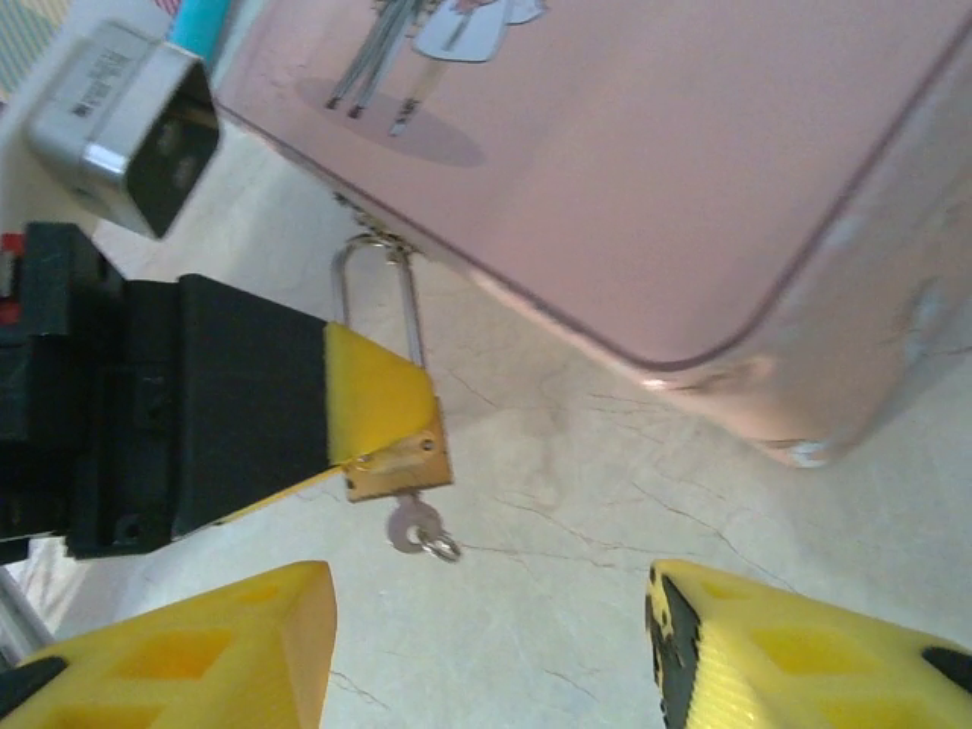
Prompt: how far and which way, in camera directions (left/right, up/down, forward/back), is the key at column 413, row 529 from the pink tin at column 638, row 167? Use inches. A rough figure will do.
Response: 2 left; 3 down; 3 forward

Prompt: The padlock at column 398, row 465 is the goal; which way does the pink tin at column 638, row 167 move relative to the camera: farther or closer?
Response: farther

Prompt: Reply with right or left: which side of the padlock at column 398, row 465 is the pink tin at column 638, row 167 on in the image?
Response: right

